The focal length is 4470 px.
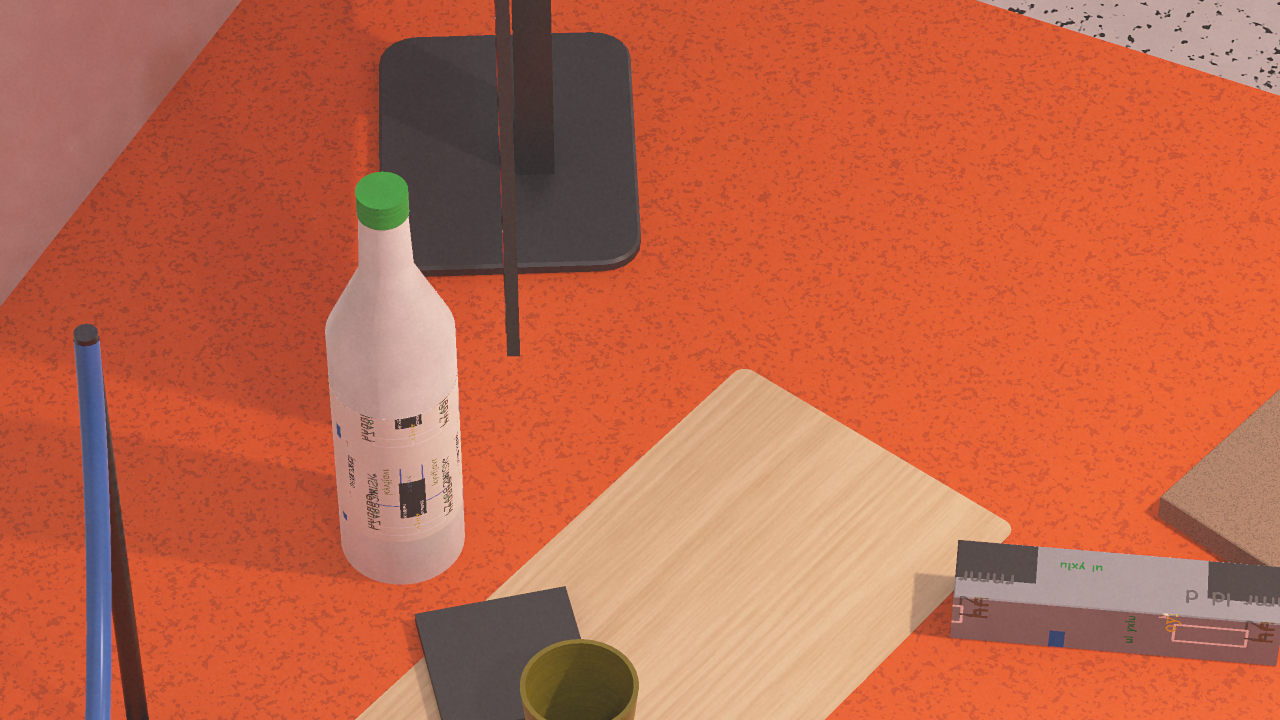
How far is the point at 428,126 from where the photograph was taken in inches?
117.08

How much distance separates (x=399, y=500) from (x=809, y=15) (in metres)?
0.575

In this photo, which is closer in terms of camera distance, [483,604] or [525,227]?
[483,604]

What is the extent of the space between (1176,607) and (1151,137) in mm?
441

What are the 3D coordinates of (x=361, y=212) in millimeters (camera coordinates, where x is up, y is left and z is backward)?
(83, 157, -2521)

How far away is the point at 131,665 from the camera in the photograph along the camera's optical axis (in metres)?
2.517

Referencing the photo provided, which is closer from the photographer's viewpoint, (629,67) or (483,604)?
(483,604)

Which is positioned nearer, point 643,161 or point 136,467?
point 136,467

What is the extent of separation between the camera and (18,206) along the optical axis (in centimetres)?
285.3

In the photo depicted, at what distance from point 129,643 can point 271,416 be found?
0.336m

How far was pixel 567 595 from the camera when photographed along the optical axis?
8.860 ft

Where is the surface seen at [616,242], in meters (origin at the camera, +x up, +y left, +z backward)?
(0.076, 0.015, -2.900)

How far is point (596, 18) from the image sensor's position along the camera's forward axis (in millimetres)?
3060

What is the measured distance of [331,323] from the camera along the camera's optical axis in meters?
2.597

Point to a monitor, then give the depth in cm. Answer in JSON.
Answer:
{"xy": [552, 150], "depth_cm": 292.7}

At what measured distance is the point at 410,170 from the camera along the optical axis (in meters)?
2.946

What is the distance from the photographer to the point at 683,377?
2833 mm

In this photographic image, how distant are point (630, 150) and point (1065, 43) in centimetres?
31.7

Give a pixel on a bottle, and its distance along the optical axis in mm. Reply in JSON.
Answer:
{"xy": [394, 402], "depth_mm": 2597}
